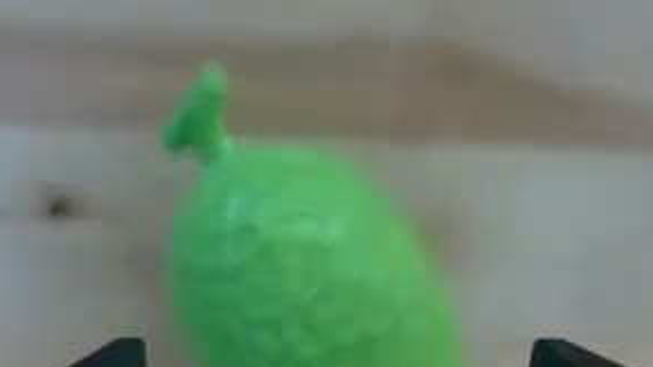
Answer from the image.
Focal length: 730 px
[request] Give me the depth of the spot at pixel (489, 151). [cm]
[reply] 17.3 centimetres
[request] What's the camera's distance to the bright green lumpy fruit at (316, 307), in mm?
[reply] 128 millimetres
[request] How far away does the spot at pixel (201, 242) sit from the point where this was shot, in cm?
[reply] 13.4 centimetres
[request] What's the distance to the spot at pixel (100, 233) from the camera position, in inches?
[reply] 6.5 inches
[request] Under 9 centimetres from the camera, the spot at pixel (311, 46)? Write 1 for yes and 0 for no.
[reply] 0
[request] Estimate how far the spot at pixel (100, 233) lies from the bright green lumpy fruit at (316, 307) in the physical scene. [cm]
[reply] 6.2 centimetres
